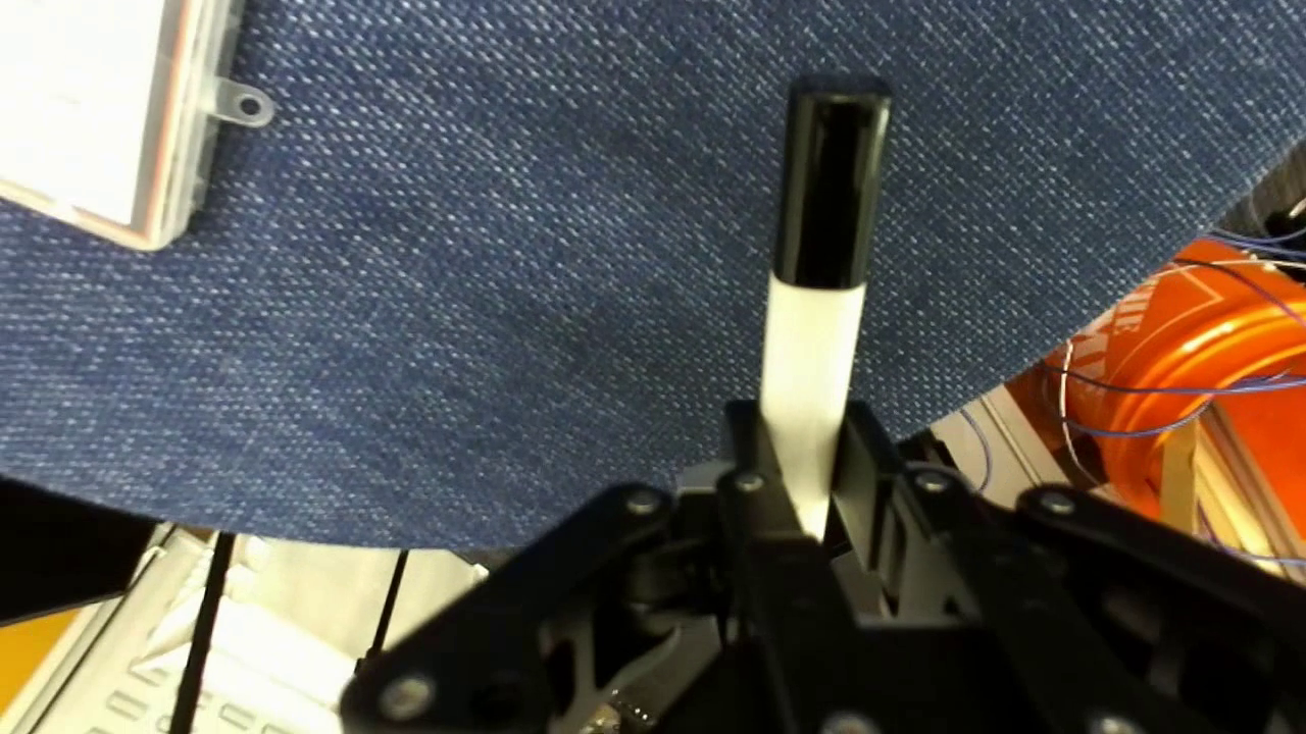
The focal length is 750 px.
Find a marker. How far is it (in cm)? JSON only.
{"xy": [837, 125], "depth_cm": 12.9}
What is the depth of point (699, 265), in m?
0.24
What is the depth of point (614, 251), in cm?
23.2
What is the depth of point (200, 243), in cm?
22.6
